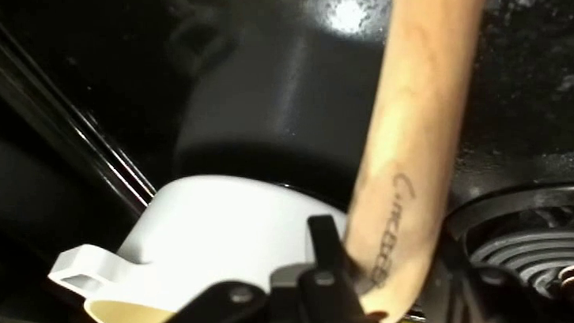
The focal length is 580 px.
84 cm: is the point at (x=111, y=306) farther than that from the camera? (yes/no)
no
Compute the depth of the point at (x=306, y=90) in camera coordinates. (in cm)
32.6 cm
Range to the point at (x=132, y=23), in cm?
32.1 cm
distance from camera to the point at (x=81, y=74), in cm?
38.3 cm
